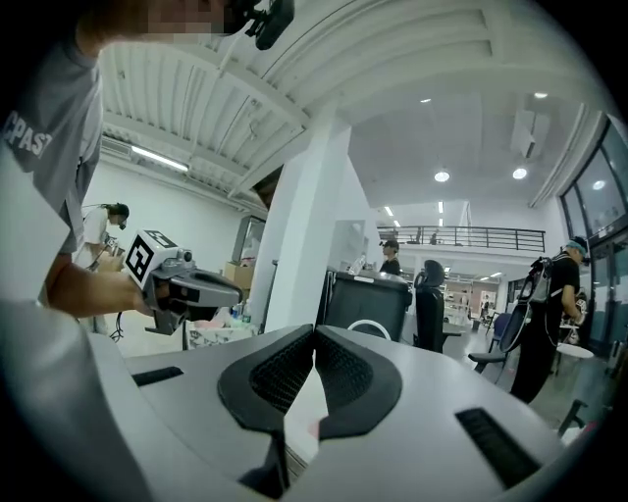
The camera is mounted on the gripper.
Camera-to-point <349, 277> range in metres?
0.943

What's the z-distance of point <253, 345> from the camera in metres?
0.070

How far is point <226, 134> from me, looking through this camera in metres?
1.523

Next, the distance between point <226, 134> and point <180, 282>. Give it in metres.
2.381

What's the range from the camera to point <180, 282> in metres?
0.163

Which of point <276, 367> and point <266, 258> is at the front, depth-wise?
point <276, 367>

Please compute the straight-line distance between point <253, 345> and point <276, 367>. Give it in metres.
0.017

